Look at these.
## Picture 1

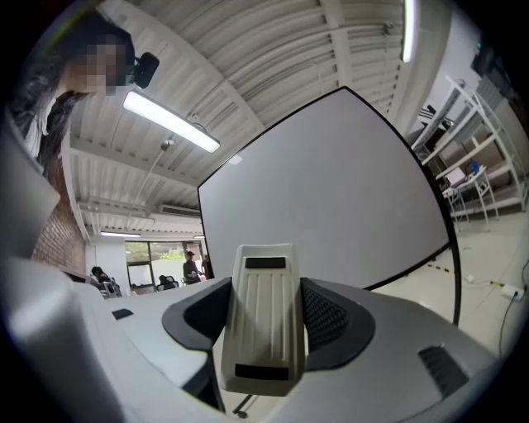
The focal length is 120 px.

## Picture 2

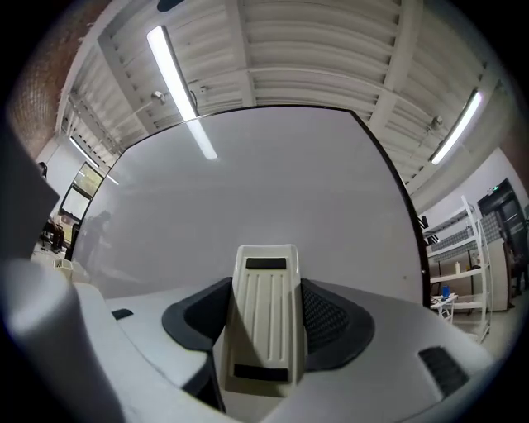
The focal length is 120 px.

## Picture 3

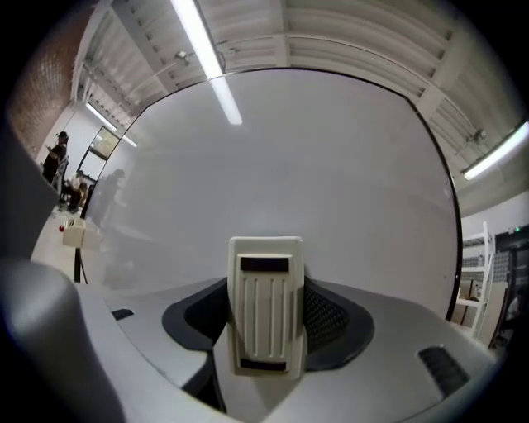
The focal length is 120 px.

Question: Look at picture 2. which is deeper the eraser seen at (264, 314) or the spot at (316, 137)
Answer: the spot at (316, 137)

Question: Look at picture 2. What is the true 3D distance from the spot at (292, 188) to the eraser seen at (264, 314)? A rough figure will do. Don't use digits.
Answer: one hundred forty-nine millimetres

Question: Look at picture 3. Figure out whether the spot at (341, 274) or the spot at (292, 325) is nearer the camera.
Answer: the spot at (292, 325)

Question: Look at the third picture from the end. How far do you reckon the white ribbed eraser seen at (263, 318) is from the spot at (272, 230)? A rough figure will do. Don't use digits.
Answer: four hundred sixty-four millimetres

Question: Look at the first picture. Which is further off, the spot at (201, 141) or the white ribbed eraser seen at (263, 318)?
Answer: the spot at (201, 141)

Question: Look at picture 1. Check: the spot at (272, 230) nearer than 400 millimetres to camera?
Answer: nope

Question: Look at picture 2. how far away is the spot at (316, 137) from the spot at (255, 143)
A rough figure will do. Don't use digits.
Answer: one hundred twenty-eight millimetres

